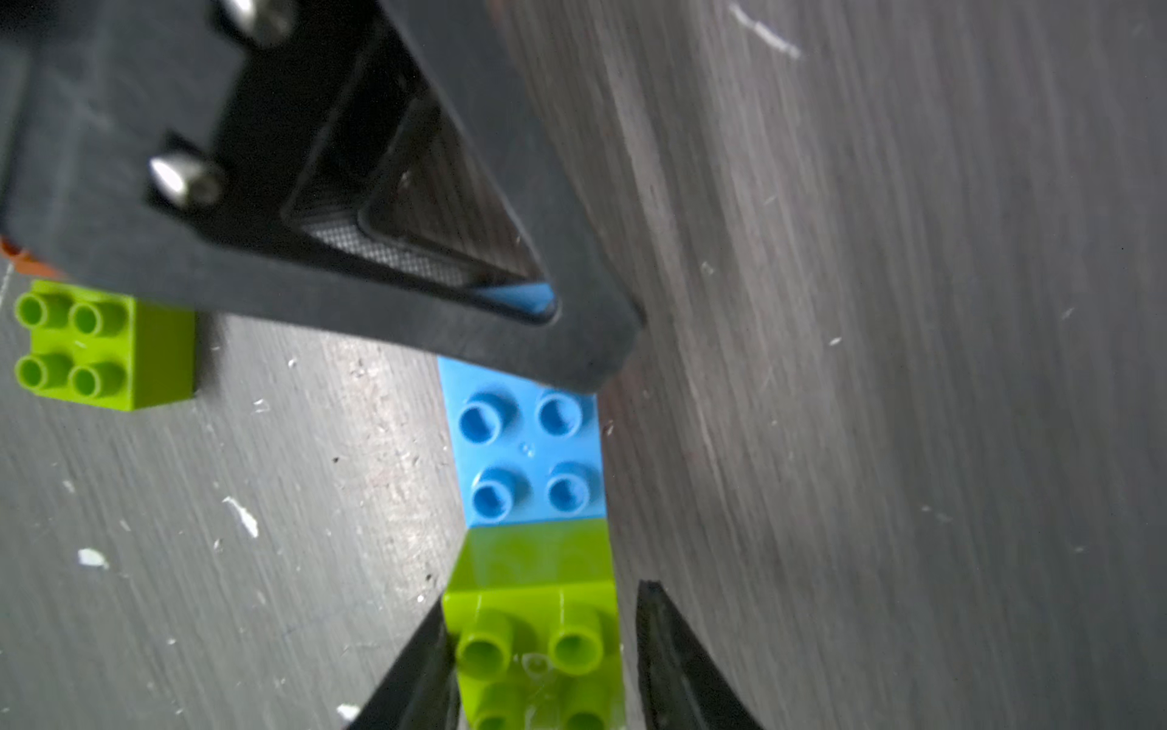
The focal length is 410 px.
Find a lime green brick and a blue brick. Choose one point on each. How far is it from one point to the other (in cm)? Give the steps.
Lime green brick: pixel (529, 601), depth ≈ 7.4 cm
Blue brick: pixel (524, 429), depth ≈ 8.7 cm
Gap in the image plane ≈ 2.7 cm
Depth gap = 8.7 − 7.4 = 1.3 cm
Distance = √(gap in the image plane² + depth gap²) = √(2.7² + 1.3²) = 3.0 cm
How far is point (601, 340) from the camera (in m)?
0.074
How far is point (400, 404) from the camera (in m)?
0.131
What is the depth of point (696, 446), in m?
0.125
